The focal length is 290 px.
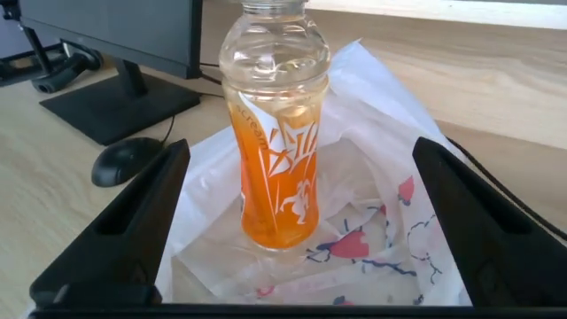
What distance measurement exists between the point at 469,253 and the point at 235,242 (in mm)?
199

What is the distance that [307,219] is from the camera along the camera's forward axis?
232 millimetres

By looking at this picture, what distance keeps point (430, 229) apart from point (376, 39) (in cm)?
29.9

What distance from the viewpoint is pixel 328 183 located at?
0.314 meters

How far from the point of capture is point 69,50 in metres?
0.617

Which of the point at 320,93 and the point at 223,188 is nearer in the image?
the point at 320,93

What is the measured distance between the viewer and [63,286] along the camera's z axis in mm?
60

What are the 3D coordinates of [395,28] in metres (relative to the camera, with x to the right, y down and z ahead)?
(0.154, -0.183, 0.397)

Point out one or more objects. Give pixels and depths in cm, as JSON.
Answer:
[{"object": "bag", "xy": [381, 257], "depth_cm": 24.8}, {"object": "bottle", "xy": [276, 151], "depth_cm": 18.2}]

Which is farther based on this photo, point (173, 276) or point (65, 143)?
point (65, 143)

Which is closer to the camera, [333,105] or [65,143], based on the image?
[333,105]

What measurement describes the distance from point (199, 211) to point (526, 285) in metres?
0.221

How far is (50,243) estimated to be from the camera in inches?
10.74

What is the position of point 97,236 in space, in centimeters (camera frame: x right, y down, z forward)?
(-4.7, 1.9, 7.2)

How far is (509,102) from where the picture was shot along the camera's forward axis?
37.7 centimetres

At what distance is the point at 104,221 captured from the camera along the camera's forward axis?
77 mm

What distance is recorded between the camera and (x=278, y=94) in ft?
0.507

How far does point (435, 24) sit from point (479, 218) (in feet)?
1.237
